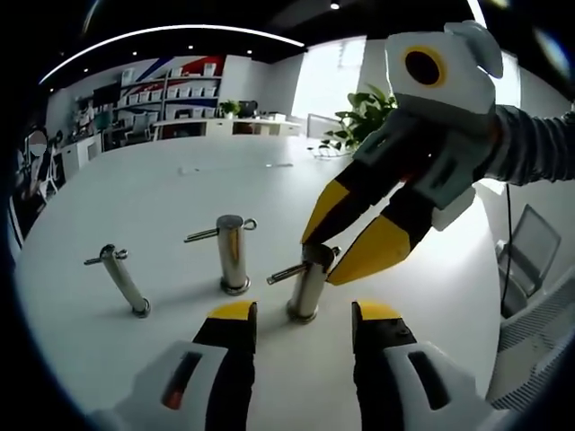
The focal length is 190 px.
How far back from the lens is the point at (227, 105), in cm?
Close to 257.6 cm.
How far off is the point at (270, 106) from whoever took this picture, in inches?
I'd estimate 178.2 in.
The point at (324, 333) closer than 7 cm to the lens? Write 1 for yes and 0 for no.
0
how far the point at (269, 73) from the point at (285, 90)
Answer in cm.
They're about 116.6 cm apart.
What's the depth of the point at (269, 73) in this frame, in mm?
I'd estimate 4274 mm.
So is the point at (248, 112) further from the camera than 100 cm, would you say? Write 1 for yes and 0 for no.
1
